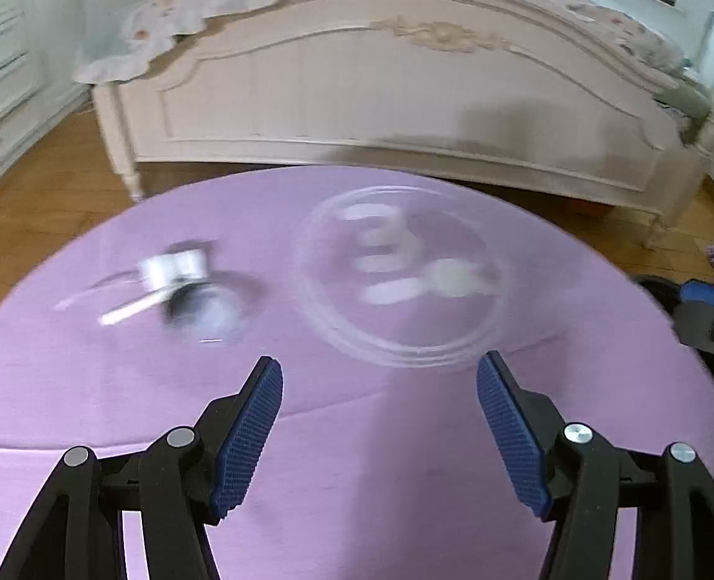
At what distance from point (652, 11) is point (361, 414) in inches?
119.81

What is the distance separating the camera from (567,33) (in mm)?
658

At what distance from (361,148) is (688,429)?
0.999 meters

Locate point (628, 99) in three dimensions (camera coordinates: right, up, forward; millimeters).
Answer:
(751, 520, 762)

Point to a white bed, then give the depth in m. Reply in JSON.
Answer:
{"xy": [388, 94], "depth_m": 0.878}

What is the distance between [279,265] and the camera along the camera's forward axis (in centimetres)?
25.1

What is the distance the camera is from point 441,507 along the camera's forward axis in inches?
6.30

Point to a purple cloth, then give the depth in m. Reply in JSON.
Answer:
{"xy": [362, 470], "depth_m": 0.172}

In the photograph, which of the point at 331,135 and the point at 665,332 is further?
the point at 331,135

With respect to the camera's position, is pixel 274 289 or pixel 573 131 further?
pixel 573 131

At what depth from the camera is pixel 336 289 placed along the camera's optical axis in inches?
9.52

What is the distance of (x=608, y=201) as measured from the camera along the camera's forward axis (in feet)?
3.435

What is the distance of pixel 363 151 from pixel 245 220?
82.6cm

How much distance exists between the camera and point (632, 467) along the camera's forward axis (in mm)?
63

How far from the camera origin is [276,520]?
15.3cm

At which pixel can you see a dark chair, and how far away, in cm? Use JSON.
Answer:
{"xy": [658, 290], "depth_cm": 41.0}

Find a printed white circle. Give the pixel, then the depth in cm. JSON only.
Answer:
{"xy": [400, 279], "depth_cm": 24.9}

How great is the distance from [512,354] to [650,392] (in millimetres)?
106

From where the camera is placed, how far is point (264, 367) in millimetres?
110

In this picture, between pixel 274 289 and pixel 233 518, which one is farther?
pixel 274 289

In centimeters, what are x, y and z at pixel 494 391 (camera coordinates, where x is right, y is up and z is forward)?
(3.8, -2.8, 9.8)
